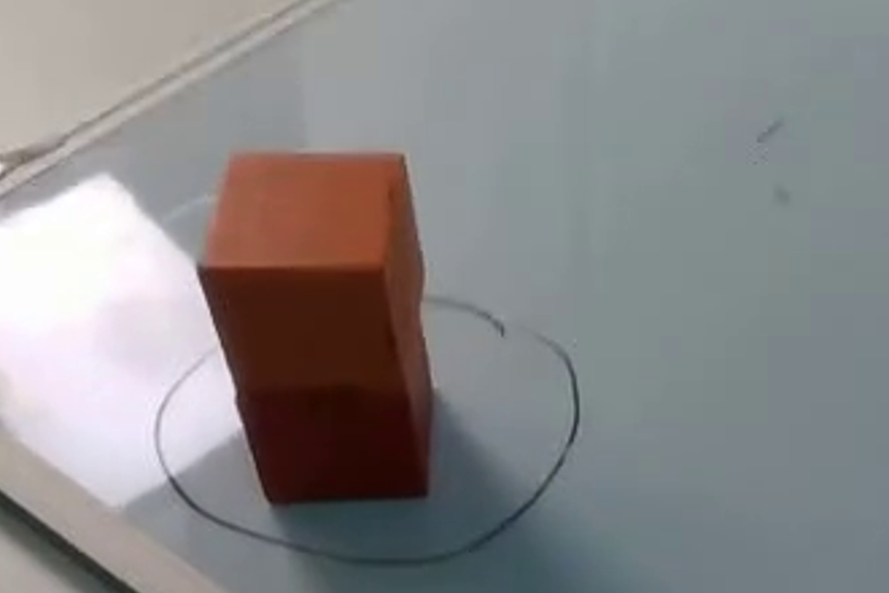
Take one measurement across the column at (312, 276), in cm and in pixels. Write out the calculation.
Actual size ≈ 10.6 cm
Edge pixels: (304, 151), (327, 500)
Size in pixels = √((327 − 304)² + (500 − 151)²) = 350 px
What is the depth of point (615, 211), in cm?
59.9
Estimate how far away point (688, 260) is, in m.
0.581
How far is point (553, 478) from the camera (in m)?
0.513
